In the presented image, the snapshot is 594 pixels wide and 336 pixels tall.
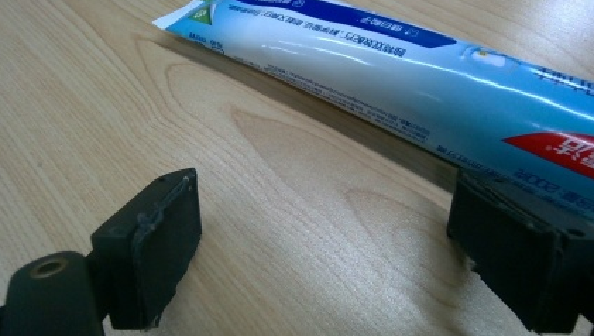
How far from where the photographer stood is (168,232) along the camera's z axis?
0.231 feet

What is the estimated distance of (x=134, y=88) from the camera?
0.135m

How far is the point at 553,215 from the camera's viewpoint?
62mm

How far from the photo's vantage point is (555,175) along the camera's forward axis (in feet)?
0.279

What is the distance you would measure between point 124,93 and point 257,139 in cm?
6.5

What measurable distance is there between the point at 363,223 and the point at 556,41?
0.138m

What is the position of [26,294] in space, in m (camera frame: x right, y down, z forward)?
(-0.045, 0.021, 0.050)

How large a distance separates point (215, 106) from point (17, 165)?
0.078 meters

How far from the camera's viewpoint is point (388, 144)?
120 mm

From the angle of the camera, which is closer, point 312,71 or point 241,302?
point 241,302

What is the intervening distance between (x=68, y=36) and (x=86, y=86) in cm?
4.1

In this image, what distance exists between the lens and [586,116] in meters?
0.081

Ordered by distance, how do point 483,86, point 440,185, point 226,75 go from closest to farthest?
point 483,86, point 440,185, point 226,75

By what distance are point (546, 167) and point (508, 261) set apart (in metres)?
0.037

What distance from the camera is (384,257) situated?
0.099 meters

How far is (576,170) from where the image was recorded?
0.082 metres

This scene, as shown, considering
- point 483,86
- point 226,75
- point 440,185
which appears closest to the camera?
point 483,86

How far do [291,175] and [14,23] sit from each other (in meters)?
0.170

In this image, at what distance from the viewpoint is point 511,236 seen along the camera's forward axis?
0.065 m

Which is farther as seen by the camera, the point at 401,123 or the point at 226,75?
the point at 226,75

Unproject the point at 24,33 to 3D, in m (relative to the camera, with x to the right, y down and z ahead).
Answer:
(-0.138, -0.068, 0.154)

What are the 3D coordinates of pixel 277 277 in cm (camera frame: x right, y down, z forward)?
(-0.6, 3.4, 9.6)
